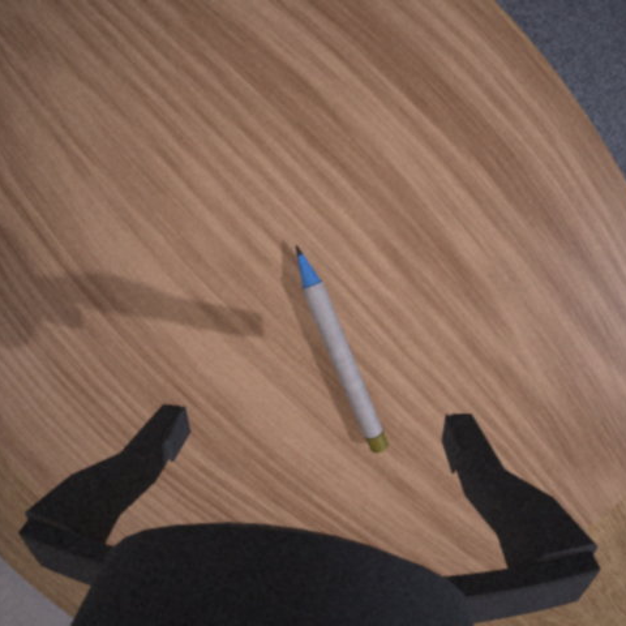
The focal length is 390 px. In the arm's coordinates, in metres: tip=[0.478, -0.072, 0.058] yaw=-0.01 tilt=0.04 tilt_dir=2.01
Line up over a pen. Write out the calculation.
Pen: at (341, 355)
Going straight down, the gripper lands at: (326, 356)
Gap right in the picture ~ 0.007 m
Gap up in the picture ~ 0.004 m
Picture right, in the arm's axes = (cos(yaw), sin(yaw)) = (cos(-0.01), sin(-0.01)) = (1.000, -0.010)
Picture up, in the arm's axes = (-sin(yaw), cos(yaw)) = (0.010, 1.000)
Move = gap right * picture right + gap up * picture up = 0.007 * (1.000, -0.010) + 0.004 * (0.010, 1.000) = (0.007, 0.004) m
Target = tip + move = (0.478, -0.072) + (0.007, 0.004) = (0.485, -0.068) m
Length of the move = sqrt(0.007**2 + 0.004**2) = 0.008 m
Lined up before moving (within 0.02 m)? 0.008 < 0.02, so yes
